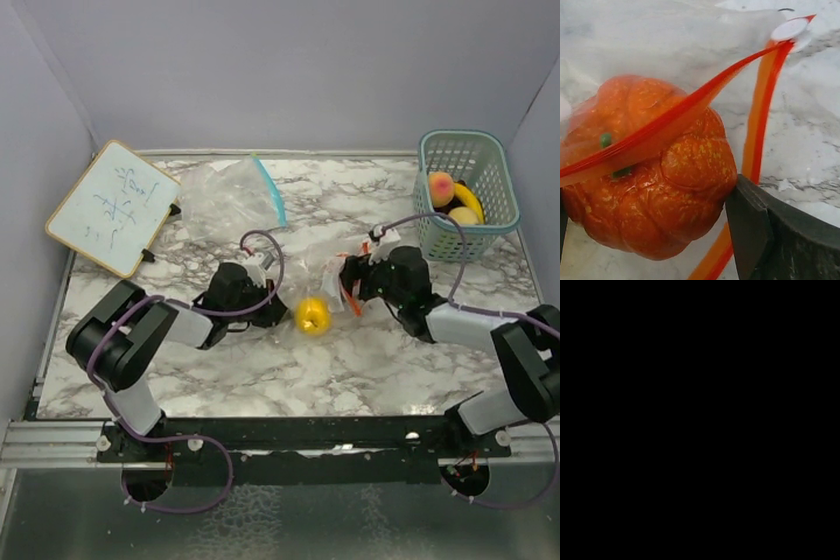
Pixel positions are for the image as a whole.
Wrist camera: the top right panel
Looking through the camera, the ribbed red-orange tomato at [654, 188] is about 113mm away.
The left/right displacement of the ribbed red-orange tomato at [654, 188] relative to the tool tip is 3mm to the right.
